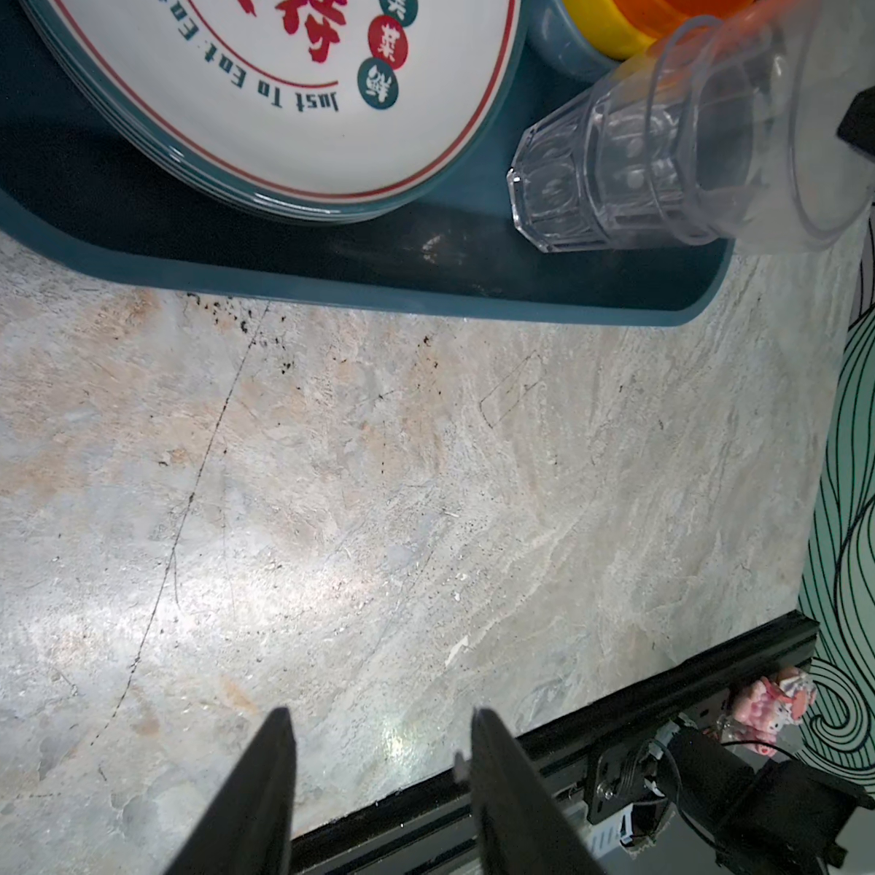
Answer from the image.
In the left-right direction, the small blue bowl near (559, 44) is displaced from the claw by 90 mm right.
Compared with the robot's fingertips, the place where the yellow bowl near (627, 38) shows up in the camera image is higher.
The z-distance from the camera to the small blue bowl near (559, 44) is 236 mm.
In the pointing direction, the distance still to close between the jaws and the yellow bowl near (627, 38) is 215 mm.
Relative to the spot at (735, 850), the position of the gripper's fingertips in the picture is higher.
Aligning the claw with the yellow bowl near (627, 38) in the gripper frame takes 116 mm right and 144 mm up.
